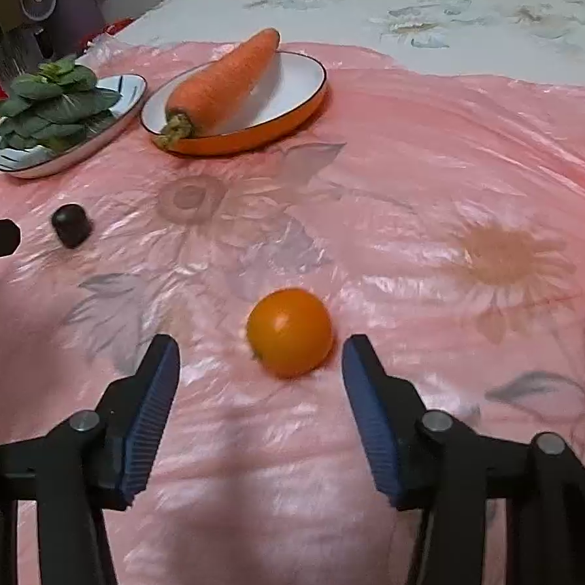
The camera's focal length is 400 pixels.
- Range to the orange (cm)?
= 16.2
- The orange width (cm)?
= 3.7
